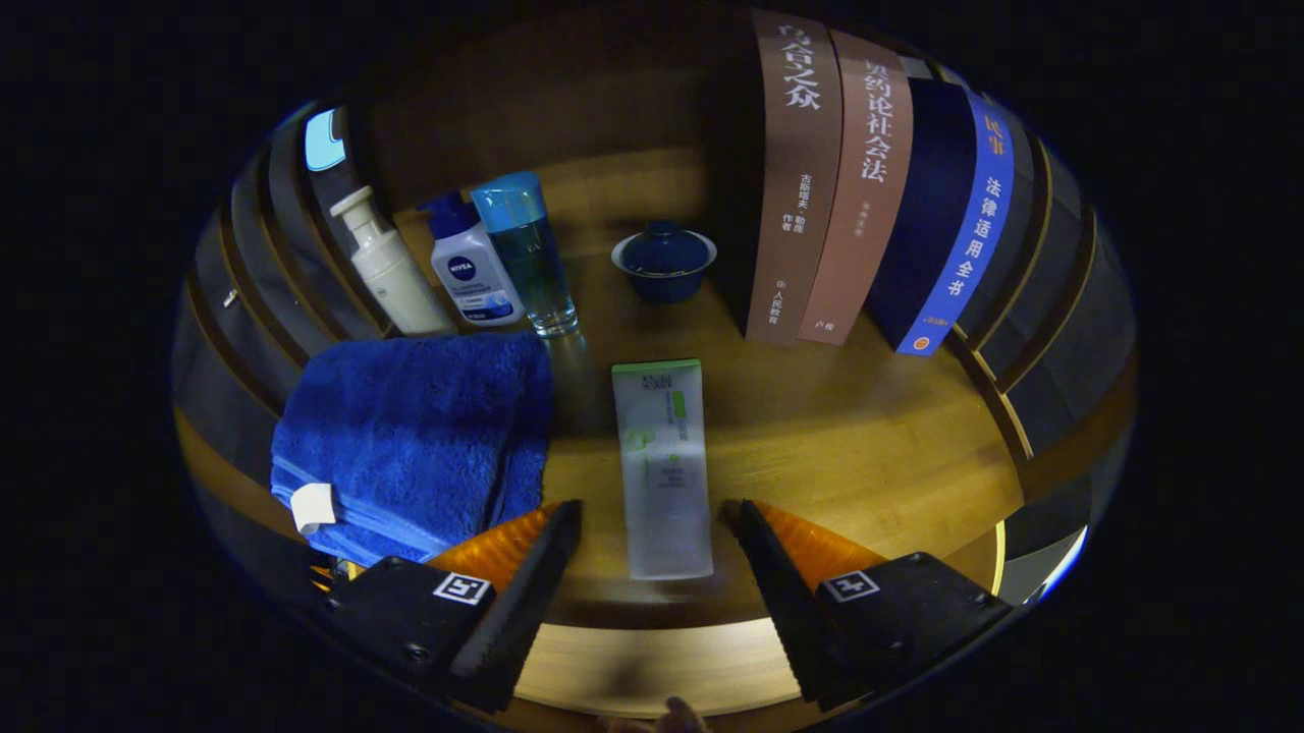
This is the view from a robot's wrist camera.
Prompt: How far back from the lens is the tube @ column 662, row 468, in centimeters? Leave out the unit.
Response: 16.6

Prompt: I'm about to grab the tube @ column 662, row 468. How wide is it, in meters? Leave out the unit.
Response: 0.044

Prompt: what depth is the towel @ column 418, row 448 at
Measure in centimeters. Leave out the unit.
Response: 11.8

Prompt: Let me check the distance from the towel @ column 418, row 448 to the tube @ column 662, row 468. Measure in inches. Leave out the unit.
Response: 4.8

